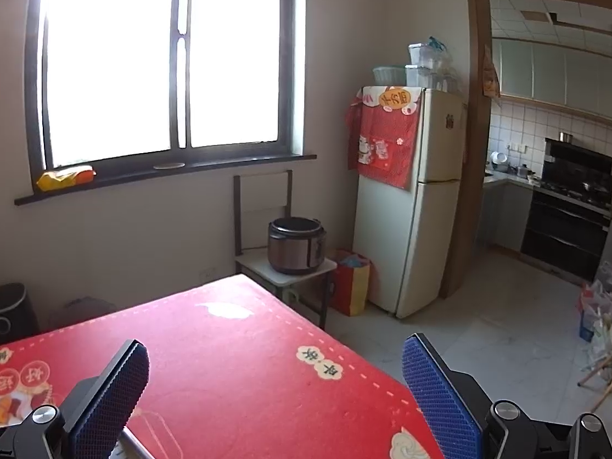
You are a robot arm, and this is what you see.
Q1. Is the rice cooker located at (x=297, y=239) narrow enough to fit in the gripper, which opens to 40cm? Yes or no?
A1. yes

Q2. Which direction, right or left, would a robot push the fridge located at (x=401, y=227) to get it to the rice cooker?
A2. left

